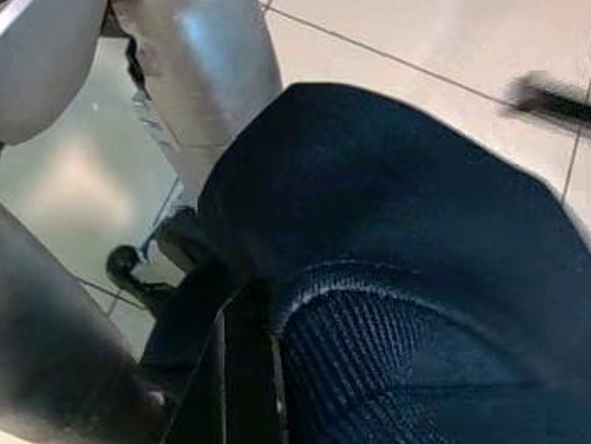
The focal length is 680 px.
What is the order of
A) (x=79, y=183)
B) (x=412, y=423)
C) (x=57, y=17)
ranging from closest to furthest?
(x=412, y=423) → (x=57, y=17) → (x=79, y=183)

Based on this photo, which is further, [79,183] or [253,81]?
[79,183]

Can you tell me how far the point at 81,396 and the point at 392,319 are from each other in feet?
0.999

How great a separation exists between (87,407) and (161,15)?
0.210 meters

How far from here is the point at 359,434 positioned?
0.069 m

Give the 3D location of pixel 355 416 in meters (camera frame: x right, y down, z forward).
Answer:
(0.006, 0.020, 0.070)

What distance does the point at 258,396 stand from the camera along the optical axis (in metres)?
0.074

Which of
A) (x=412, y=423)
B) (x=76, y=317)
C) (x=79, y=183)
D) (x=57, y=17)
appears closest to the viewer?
(x=412, y=423)

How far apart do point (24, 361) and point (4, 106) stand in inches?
4.58

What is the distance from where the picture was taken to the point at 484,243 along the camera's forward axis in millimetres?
111

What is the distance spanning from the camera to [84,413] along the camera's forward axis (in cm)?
35.7

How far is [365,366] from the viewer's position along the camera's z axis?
7.5cm

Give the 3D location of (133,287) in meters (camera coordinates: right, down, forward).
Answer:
(-0.209, 0.082, 0.848)

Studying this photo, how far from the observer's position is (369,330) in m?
0.079

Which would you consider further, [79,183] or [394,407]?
[79,183]

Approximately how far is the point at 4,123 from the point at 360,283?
232mm

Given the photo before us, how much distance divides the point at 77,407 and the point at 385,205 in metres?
0.290

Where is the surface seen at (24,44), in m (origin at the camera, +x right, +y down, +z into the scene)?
(-0.107, -0.070, 0.256)

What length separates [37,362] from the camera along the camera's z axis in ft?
1.008

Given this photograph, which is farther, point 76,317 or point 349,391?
point 76,317

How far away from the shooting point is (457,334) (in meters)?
0.086

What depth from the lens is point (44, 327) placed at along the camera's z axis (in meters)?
0.305
